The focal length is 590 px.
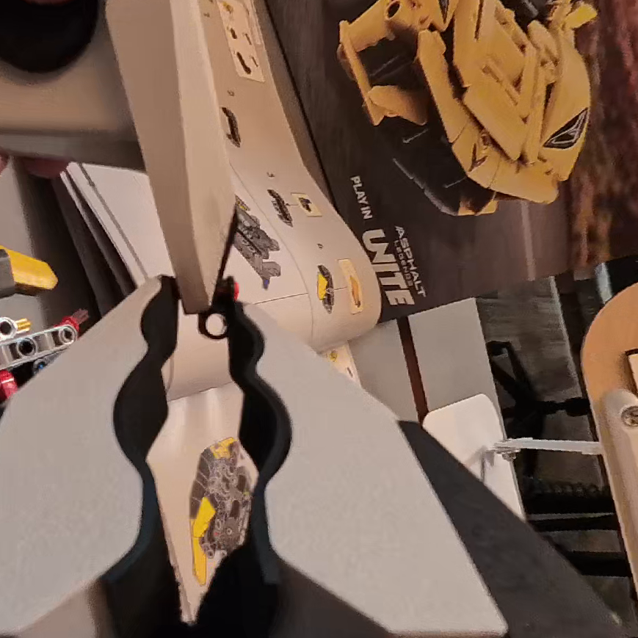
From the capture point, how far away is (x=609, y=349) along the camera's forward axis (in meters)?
0.391

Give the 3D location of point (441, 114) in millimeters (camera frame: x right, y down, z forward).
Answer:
(67, -119, 385)

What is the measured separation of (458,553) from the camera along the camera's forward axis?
0.246ft

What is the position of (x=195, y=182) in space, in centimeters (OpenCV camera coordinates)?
(-2.6, -2.7, 12.1)

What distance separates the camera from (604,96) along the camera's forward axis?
349mm

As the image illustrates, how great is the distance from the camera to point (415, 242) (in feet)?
1.339

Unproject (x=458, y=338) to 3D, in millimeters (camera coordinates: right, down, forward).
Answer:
(117, 22, 562)

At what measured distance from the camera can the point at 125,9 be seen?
0.107 meters

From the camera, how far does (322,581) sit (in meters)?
0.068

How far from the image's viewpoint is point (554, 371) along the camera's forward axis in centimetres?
340.8

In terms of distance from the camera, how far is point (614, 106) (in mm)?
348

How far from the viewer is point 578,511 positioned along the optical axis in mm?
1866
